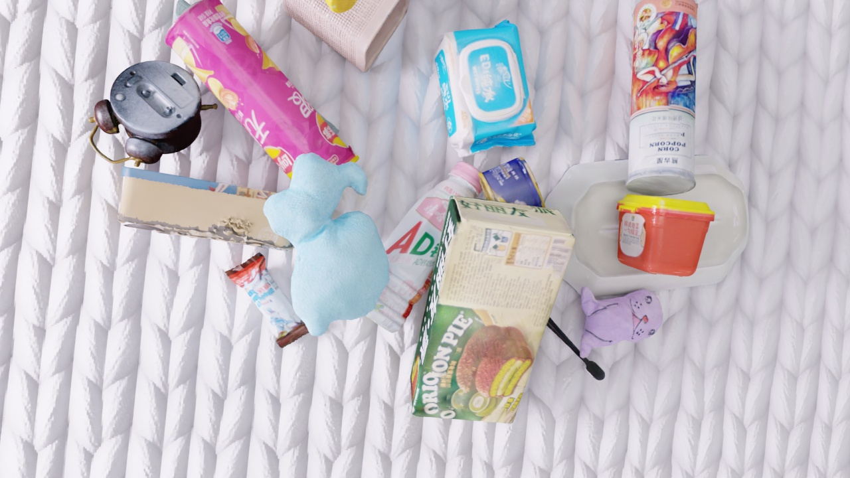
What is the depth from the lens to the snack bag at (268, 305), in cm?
65.5
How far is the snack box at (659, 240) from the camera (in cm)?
65.1
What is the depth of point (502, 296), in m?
0.59
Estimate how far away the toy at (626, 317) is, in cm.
70.6
